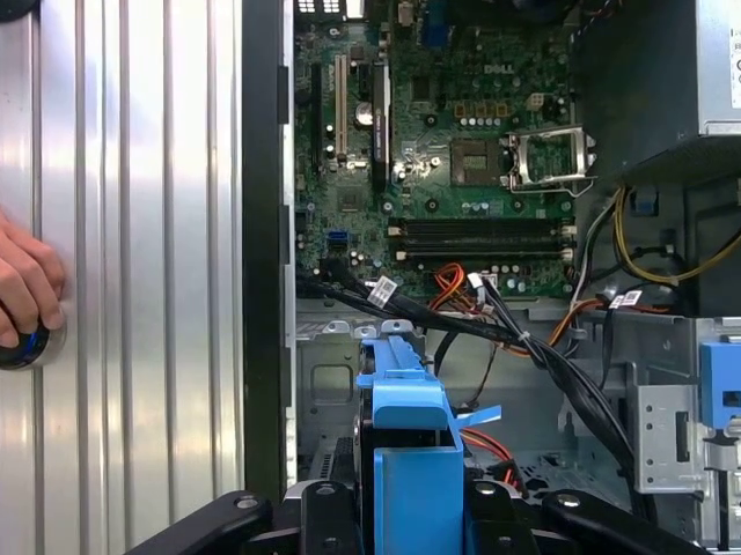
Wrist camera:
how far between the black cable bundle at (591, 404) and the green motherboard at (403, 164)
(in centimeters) 23.8
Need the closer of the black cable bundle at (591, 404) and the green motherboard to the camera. black cable bundle
